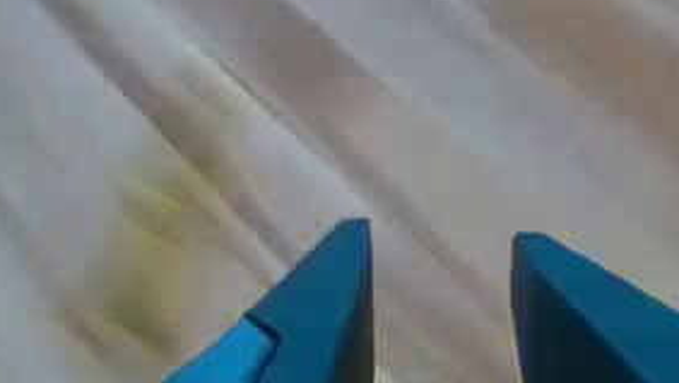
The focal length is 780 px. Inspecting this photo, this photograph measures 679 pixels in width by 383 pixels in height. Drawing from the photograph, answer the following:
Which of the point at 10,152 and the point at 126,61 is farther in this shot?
the point at 10,152

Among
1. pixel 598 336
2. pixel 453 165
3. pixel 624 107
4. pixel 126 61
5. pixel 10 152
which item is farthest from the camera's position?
pixel 10 152

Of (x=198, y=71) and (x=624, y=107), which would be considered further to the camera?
(x=198, y=71)

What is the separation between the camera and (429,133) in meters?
0.313

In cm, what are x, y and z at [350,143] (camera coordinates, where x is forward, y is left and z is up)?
(32.9, -0.5, 2.1)

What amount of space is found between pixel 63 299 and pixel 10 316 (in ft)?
0.116

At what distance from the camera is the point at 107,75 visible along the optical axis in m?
0.400

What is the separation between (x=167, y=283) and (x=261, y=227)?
0.178ft

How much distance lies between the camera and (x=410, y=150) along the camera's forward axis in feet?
1.037

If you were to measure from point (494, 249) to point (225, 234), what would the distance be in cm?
12.3

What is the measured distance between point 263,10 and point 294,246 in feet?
0.365

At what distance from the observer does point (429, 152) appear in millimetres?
312

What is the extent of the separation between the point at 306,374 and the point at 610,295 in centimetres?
3.6

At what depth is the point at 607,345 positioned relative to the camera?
73 mm

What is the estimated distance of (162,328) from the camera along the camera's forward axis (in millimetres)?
360

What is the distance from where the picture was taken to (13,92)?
1.411 ft

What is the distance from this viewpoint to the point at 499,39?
304 millimetres

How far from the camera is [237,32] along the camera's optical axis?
1.199 feet

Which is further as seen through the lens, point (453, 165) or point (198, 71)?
point (198, 71)

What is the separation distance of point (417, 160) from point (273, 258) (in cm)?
7.6

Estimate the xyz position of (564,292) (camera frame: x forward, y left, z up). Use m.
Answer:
(0.084, -0.024, -0.011)

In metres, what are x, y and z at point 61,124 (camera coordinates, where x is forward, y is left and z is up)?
(0.410, 0.142, 0.035)

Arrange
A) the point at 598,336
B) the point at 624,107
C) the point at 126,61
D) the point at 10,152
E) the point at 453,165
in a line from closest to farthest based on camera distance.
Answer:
the point at 598,336 → the point at 624,107 → the point at 453,165 → the point at 126,61 → the point at 10,152
